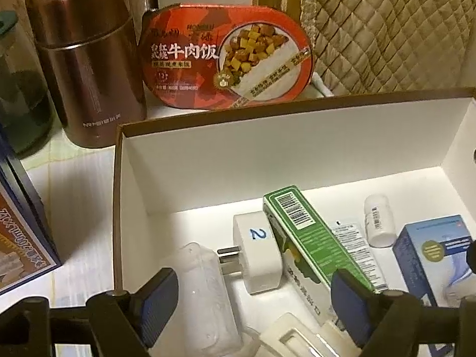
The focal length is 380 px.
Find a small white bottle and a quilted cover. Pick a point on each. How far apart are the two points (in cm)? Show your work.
Small white bottle: at (379, 217), depth ≈ 33.0 cm
Quilted cover: at (387, 15), depth ≈ 52.0 cm
Gap in the image plane ≈ 30.7 cm
Depth gap = 52.0 − 33.0 = 19.0 cm
Total distance = √(gap in the image plane² + depth gap²) = √(30.7² + 19.0²) = 36.1 cm
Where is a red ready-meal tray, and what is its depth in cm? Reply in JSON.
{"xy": [225, 55], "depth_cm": 41.8}
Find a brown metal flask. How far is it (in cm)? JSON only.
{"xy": [89, 55], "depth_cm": 33.8}
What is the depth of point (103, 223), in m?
0.347
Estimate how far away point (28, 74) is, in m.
0.364
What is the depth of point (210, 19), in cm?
39.5
